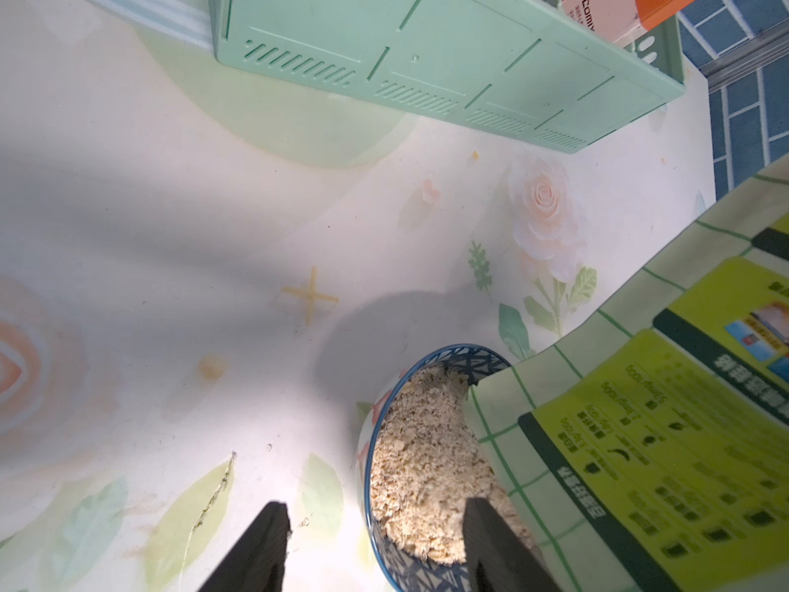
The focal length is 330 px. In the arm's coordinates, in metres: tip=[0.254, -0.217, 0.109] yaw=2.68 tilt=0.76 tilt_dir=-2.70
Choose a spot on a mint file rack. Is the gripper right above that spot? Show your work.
Mint file rack: pixel (425, 62)
Spot straight below the gripper: (284, 434)
Error right in the picture ≈ 0.061 m
Error up in the picture ≈ 0.196 m
Picture right, in the arm's axes = (cos(yaw), sin(yaw)) = (cos(2.68), sin(2.68)) = (-0.895, 0.445)
Picture up, in the arm's axes = (-sin(yaw), cos(yaw)) = (-0.445, -0.895)
Move = error right × picture right + error up × picture up = 0.061 × (-0.895, 0.445) + 0.196 × (-0.445, -0.895) = (-0.142, -0.148) m
Target = tip + move = (0.254, -0.217) + (-0.142, -0.148) = (0.112, -0.365) m
Distance to move = √((-0.142)² + (-0.148)²) = 0.205 m
Lined up (within 0.02 m)? 0.205 ≥ 0.02, so no
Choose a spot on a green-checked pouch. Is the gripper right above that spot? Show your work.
Green-checked pouch: pixel (681, 410)
Spot straight below the gripper: (284, 434)
Error right in the picture ≈ 0.122 m
Error up in the picture ≈ 0.019 m
Picture right, in the arm's axes = (cos(yaw), sin(yaw)) = (cos(2.68), sin(2.68)) = (-0.895, 0.445)
Picture up, in the arm's axes = (-sin(yaw), cos(yaw)) = (-0.445, -0.895)
Move = error right × picture right + error up × picture up = 0.122 × (-0.895, 0.445) + 0.019 × (-0.445, -0.895) = (-0.118, 0.037) m
Target = tip + move = (0.254, -0.217) + (-0.118, 0.037) = (0.136, -0.180) m
Distance to move = √((-0.118)² + 0.037²) = 0.124 m
Lined up (within 0.02 m)? 0.124 ≥ 0.02, so no
